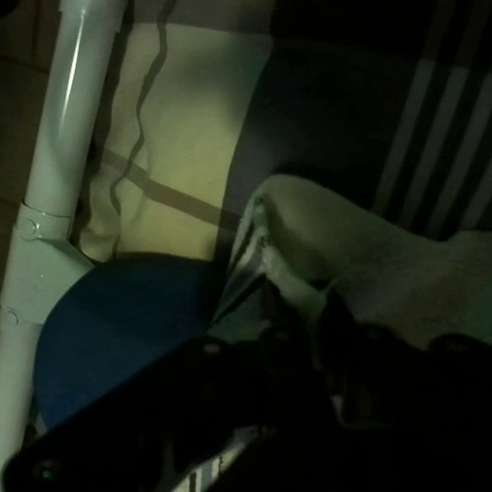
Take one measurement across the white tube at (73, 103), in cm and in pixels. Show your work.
Physical size ≈ 2.7 cm
Opposite edges: (45, 97), (96, 109)
Size in the image = √((96 − 45)² + (109 − 97)²) = 52 px
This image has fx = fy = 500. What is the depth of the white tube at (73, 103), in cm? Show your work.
Depth = focal length × physical size ÷ size in the image = 500 × 2.7 ÷ 52 = 26.0 cm
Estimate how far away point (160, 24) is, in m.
0.250
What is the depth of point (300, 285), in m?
0.159
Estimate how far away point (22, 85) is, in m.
1.023
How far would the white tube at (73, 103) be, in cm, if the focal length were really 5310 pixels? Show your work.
Depth = focal length × physical size ÷ size in the image = 5310 × 2.7 ÷ 52 = 275.7 cm
